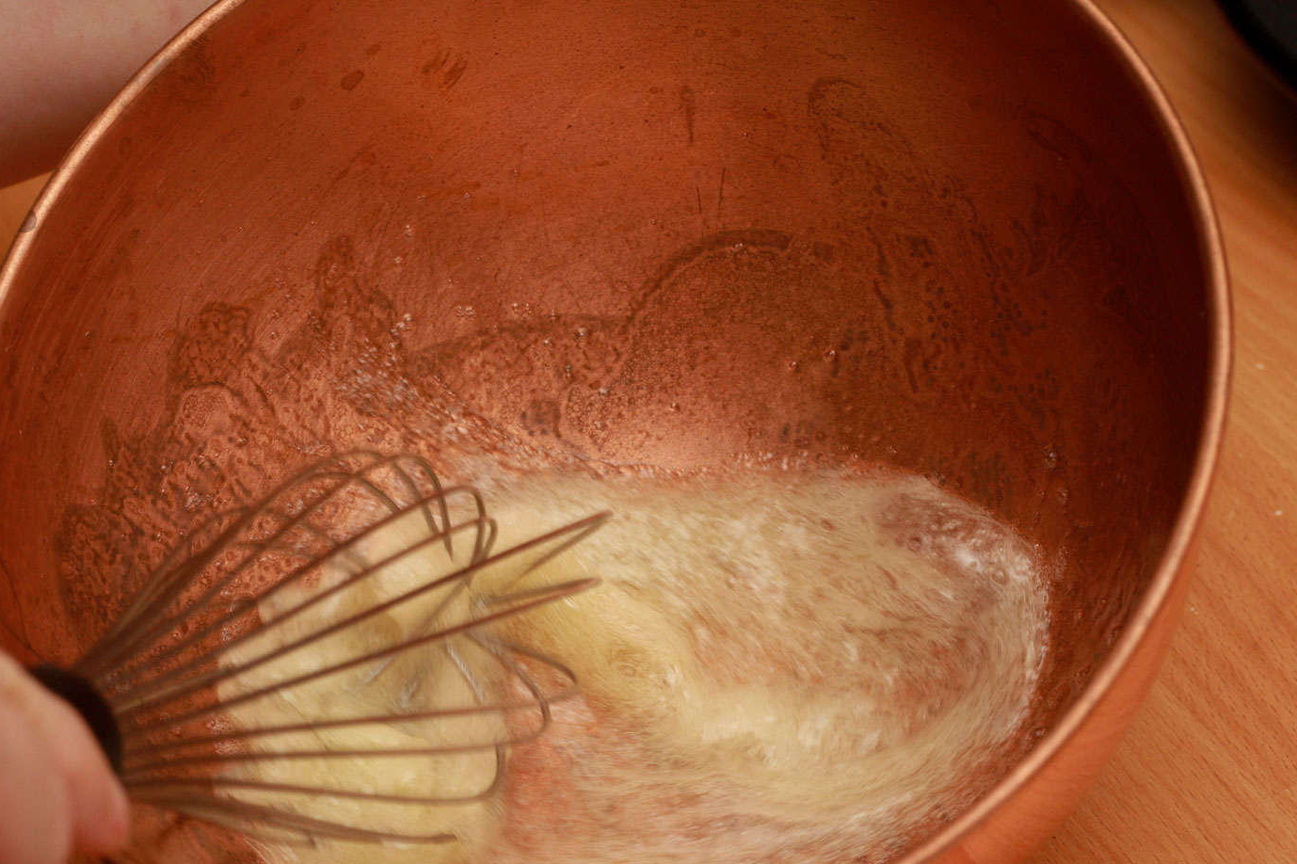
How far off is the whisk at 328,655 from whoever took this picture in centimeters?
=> 45.4 centimetres
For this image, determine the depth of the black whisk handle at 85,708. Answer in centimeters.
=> 34.6 centimetres
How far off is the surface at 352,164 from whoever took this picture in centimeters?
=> 48.3 centimetres
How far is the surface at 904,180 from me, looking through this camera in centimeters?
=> 47.4 centimetres
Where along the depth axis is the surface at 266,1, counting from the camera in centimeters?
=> 44.4 centimetres
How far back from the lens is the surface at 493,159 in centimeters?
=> 49.5 centimetres
